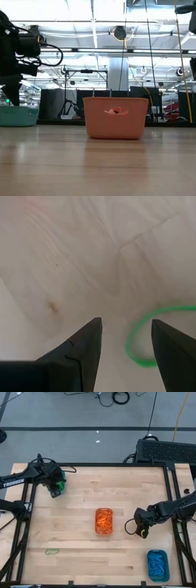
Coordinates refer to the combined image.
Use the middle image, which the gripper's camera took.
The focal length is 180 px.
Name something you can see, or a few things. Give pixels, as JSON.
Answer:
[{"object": "single green rubber band", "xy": [187, 308]}]

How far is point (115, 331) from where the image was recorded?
5.28 inches

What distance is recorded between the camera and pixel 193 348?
0.066 meters

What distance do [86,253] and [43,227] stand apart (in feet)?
0.124

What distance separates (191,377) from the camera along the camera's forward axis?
0.201 ft

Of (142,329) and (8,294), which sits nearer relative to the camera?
(142,329)

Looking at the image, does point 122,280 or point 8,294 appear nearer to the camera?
point 122,280

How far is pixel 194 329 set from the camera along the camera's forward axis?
0.396 feet

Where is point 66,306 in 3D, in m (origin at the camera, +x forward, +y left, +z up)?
(0.140, 0.024, -0.010)

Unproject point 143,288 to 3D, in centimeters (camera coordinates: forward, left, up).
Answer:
(12.4, -3.3, 0.4)

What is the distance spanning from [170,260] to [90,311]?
6.9 cm

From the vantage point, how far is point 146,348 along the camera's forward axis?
131 mm

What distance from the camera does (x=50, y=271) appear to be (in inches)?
5.44

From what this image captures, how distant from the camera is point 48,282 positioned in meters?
0.140

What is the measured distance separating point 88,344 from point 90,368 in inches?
0.45

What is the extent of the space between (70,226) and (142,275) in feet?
0.207

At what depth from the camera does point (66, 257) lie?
0.134 meters
